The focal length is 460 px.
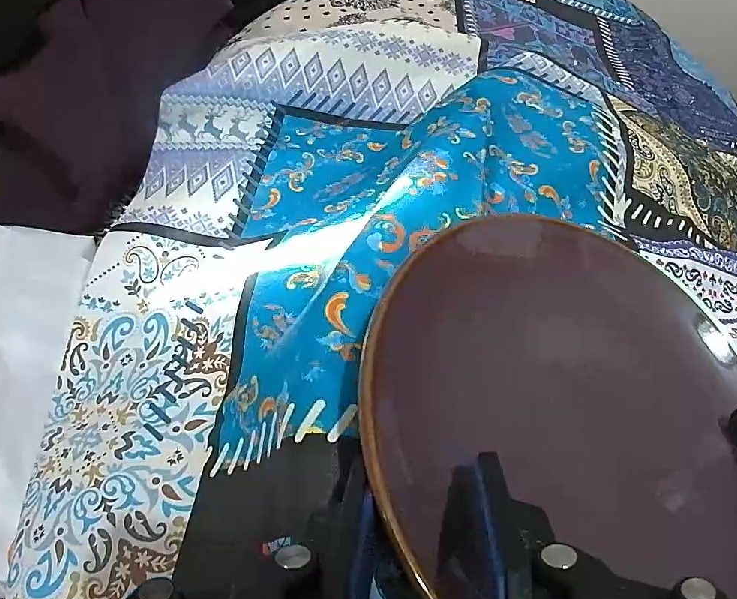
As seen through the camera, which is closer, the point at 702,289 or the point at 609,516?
the point at 609,516

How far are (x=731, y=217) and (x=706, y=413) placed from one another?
0.22 meters

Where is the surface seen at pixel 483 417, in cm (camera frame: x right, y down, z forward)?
(3.4, 3.5, 13.1)

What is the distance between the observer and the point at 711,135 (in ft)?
1.25

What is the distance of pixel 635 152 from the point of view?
0.832 ft

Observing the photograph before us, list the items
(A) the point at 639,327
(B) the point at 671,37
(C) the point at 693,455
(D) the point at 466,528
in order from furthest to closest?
(B) the point at 671,37 > (A) the point at 639,327 > (C) the point at 693,455 > (D) the point at 466,528

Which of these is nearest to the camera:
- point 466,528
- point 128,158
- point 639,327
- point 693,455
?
point 466,528

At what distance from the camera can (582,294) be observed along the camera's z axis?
6.64 inches

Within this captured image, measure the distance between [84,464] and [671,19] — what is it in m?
1.76

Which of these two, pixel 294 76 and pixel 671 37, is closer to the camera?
pixel 294 76

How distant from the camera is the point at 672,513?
0.12 meters

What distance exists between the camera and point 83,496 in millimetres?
150

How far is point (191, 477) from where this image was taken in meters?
0.16

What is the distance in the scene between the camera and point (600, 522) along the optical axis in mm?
121

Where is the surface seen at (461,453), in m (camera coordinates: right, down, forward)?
(0.025, 0.043, 0.121)

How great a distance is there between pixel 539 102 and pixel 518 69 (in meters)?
0.04

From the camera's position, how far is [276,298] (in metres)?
0.20

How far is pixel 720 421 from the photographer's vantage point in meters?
0.15

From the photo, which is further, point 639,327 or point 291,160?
point 291,160

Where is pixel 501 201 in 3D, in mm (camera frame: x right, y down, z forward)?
(64, -49, 215)

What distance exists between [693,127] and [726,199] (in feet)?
0.55

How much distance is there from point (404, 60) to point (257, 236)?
0.567 ft

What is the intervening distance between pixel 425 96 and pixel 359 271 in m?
0.21
